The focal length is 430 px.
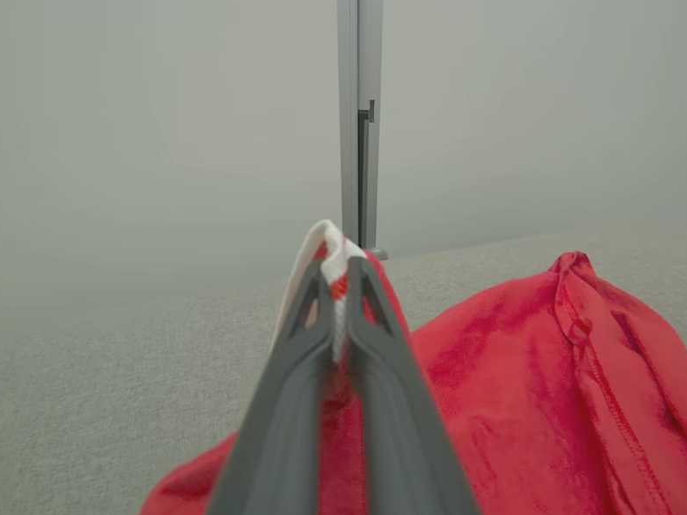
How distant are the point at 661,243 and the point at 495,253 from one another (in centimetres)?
20.4

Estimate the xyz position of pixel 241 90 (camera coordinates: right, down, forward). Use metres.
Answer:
(-0.144, -0.237, 0.595)

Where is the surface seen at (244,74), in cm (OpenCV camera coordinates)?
(-13.8, -25.6, 58.8)

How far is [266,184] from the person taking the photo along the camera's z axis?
0.66 metres

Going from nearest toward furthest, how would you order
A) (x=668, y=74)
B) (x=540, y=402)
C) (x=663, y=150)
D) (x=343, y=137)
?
1. (x=540, y=402)
2. (x=343, y=137)
3. (x=668, y=74)
4. (x=663, y=150)

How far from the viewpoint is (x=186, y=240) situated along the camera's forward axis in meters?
0.67

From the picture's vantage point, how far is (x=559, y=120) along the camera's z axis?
2.471ft

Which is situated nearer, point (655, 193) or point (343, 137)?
point (343, 137)

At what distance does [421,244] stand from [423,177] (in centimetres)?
12.9

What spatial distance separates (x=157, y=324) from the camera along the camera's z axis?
0.37m

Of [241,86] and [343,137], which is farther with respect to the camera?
[343,137]

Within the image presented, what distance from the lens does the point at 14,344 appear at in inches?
14.17

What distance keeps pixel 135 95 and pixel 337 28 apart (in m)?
0.29

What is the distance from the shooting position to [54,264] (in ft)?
2.07

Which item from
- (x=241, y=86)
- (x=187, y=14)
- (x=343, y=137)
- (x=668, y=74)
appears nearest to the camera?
(x=187, y=14)

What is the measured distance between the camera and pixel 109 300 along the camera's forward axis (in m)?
0.67

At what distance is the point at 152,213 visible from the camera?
0.64m

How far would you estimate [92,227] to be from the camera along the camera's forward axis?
0.62m

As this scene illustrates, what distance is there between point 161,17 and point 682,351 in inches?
25.28

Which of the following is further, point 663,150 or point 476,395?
point 663,150

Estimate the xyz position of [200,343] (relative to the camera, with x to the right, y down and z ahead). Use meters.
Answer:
(-0.111, 0.068, 0.338)

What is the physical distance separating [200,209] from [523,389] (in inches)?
21.12

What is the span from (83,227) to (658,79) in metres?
1.03
